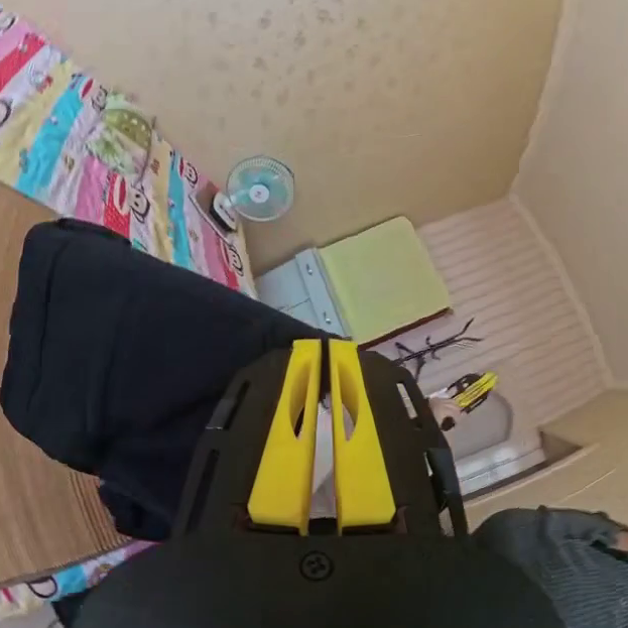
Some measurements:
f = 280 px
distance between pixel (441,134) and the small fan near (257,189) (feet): 4.2
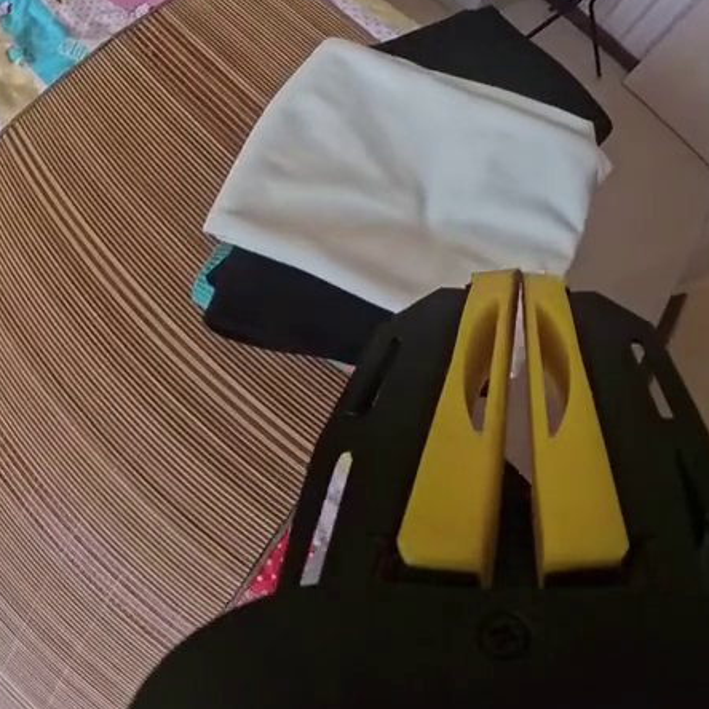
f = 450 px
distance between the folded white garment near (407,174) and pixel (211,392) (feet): 1.1
